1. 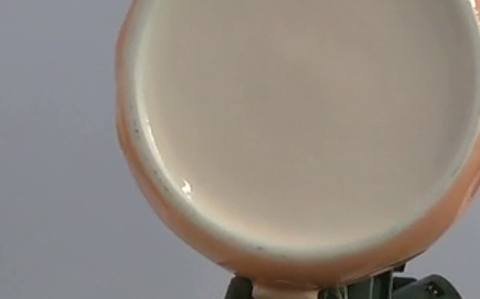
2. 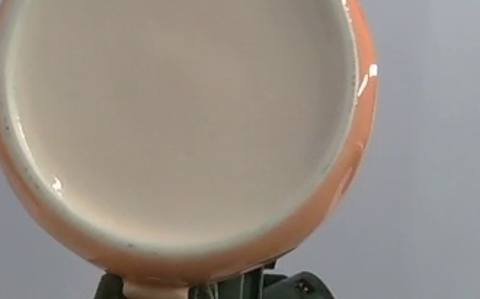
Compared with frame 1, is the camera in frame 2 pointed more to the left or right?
right
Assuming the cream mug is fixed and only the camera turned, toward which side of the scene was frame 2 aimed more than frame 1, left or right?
right
